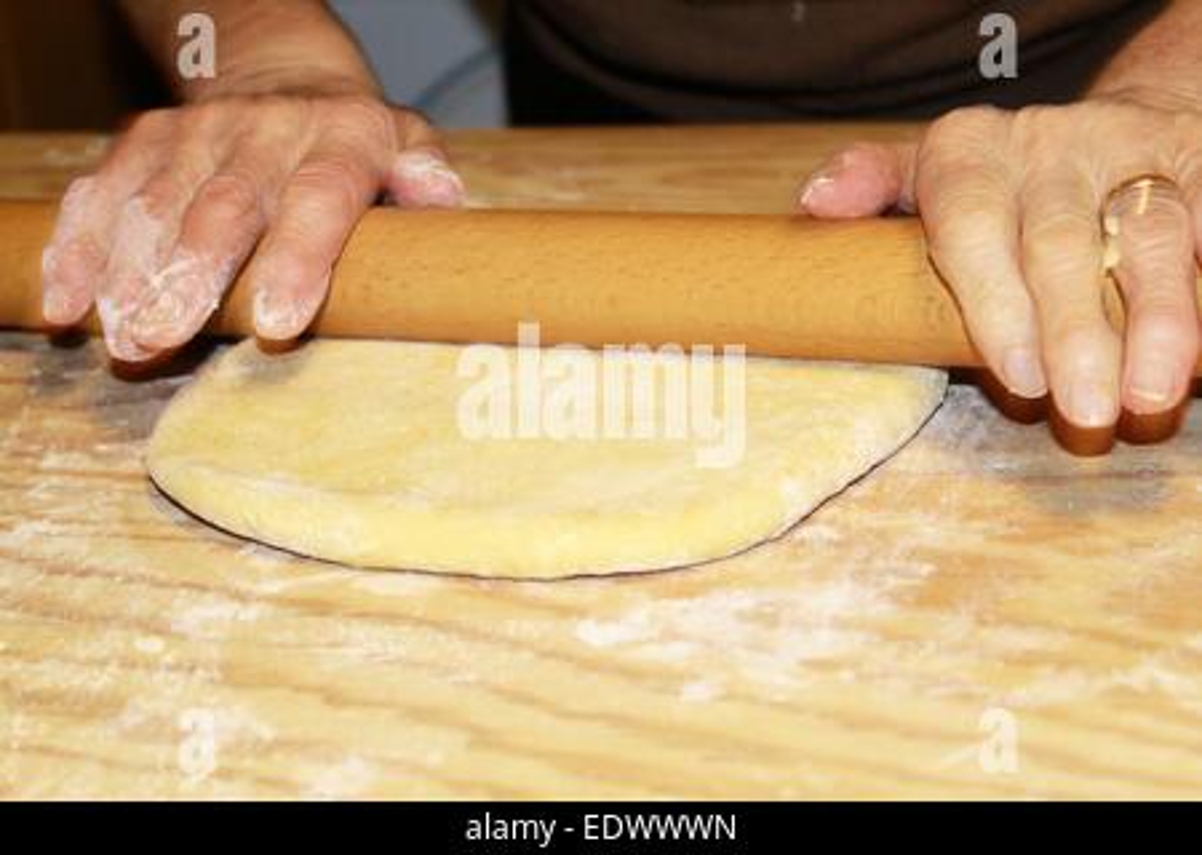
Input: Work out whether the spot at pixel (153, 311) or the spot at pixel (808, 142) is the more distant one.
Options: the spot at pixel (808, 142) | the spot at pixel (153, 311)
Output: the spot at pixel (808, 142)
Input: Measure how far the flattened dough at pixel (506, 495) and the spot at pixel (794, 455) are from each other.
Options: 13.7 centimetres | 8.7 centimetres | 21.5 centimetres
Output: 8.7 centimetres
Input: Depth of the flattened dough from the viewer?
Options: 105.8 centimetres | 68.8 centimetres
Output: 68.8 centimetres
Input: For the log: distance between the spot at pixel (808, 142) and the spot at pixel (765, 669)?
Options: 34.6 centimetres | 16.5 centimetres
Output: 34.6 centimetres
